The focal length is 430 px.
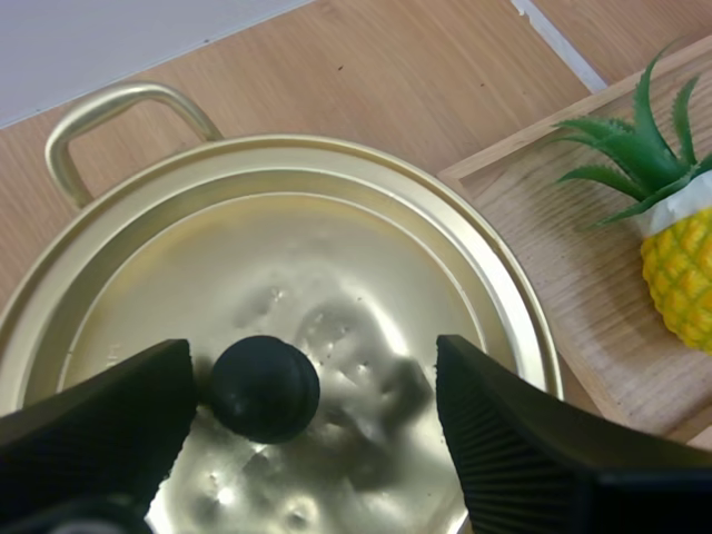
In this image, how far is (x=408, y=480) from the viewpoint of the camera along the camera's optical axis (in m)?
0.121

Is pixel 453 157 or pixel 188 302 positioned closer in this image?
pixel 188 302

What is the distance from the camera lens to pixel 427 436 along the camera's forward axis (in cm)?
12.5

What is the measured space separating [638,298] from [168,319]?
20.9cm

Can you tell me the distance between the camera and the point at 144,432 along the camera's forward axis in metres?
0.094

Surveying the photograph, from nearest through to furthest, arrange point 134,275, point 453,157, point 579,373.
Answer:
point 134,275 → point 579,373 → point 453,157

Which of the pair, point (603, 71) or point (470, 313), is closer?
point (470, 313)

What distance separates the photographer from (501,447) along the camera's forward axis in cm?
7.4

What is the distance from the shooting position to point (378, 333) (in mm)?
132

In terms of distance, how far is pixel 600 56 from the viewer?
0.866 feet

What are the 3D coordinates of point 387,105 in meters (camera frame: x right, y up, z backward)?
(0.014, 0.092, -0.246)

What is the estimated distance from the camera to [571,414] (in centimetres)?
7.1

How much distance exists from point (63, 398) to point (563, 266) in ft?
0.674

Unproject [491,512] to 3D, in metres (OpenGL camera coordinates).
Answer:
(0.024, -0.046, -0.080)

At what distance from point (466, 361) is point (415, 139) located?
171 millimetres

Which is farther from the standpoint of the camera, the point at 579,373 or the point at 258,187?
the point at 579,373

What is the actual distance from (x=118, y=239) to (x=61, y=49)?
0.185 metres

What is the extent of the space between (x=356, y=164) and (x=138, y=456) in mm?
105

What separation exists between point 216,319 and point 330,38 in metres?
0.201

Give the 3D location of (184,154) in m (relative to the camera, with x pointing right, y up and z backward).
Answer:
(-0.060, 0.038, -0.144)

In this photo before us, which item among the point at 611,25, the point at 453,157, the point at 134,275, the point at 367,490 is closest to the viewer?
the point at 367,490

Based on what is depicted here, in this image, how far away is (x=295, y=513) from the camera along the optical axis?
0.115 metres

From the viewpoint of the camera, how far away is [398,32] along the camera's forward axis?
263 millimetres
